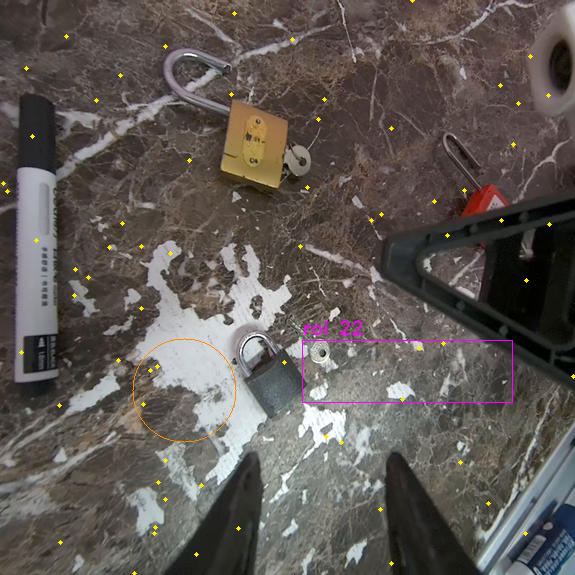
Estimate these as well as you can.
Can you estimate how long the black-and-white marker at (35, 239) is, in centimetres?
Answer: 13.8 cm.
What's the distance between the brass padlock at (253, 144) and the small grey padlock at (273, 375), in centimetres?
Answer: 14.0 cm.
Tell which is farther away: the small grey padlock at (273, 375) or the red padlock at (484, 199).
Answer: The red padlock.
